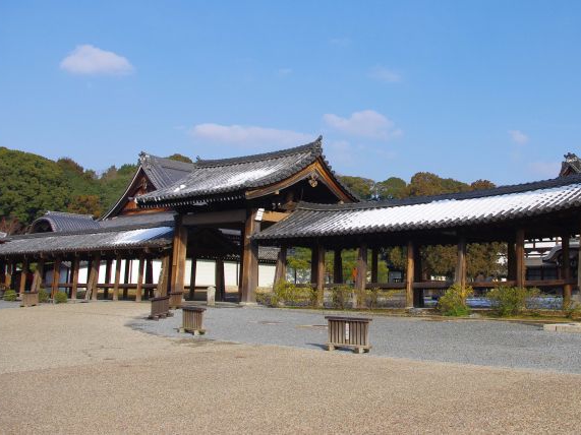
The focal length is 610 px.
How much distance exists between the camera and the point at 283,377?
365 inches

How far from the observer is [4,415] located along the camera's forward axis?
6990 millimetres

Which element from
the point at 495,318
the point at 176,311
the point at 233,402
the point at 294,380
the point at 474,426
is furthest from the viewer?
the point at 176,311

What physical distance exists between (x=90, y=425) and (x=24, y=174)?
235 ft

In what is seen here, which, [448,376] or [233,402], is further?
[448,376]

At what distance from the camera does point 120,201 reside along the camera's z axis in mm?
44721

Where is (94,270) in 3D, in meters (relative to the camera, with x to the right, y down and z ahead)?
(-10.68, 2.91, 33.11)

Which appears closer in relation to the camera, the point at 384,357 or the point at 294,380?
the point at 294,380

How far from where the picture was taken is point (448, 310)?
19.6 metres

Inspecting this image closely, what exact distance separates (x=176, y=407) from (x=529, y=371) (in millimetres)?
5698

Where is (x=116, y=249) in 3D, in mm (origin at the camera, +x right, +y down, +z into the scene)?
(-8893, 1639, 31099)

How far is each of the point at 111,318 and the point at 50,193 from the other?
184 feet

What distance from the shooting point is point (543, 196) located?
63.7 feet

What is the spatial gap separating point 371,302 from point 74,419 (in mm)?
16680

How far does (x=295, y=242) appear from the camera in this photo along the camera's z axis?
2598cm

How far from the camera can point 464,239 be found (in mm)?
20581

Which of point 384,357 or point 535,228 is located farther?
point 535,228

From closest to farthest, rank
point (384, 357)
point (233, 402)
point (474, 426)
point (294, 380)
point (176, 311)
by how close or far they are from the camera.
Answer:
1. point (474, 426)
2. point (233, 402)
3. point (294, 380)
4. point (384, 357)
5. point (176, 311)

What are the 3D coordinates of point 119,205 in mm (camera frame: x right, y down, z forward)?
(-12670, -867, 45097)

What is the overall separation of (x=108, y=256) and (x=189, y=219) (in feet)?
22.4

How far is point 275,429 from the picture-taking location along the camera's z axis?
249 inches

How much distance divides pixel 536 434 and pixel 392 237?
17428mm

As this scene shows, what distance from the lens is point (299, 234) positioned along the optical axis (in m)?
23.9
